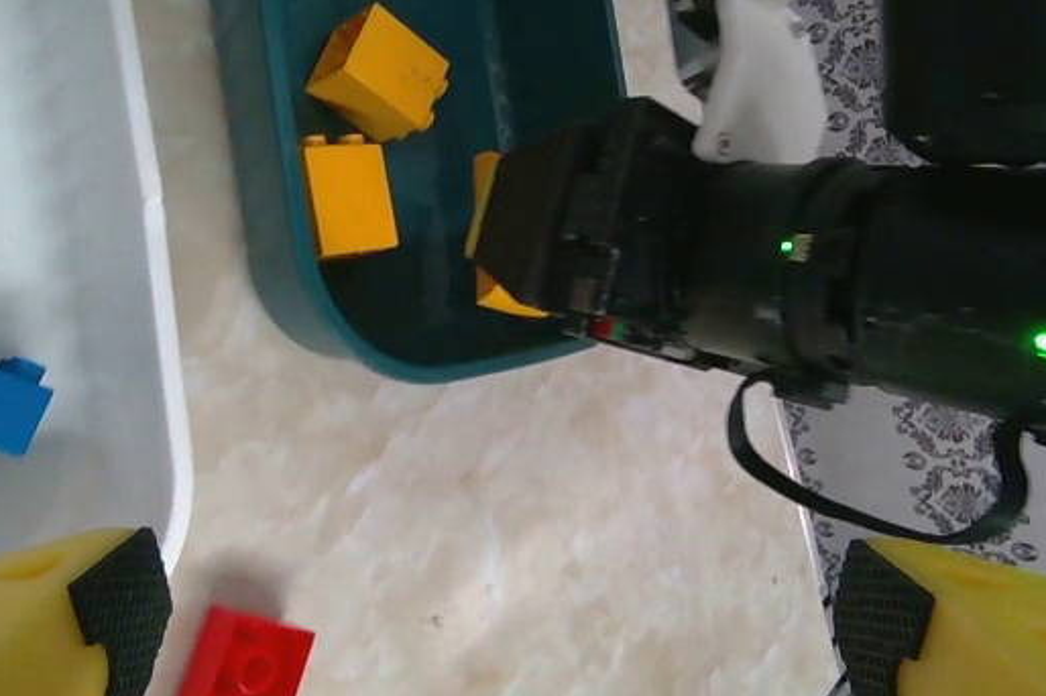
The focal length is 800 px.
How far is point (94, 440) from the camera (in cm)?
24.0
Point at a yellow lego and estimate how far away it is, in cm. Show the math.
Position in the image: (379, 72)
Edges: (330, 39), (433, 112)
Size in pixels = √((433 - 330)² + (112 - 39)²) = 126 px
True size ≈ 4.9 cm
Distance from the camera = focal length · true size / size in pixels = 800 · 4.9 / 126 = 31.1 cm
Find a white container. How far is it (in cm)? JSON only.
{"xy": [9, 171], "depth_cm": 24.3}
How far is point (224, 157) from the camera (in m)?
0.293
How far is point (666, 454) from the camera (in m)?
0.441
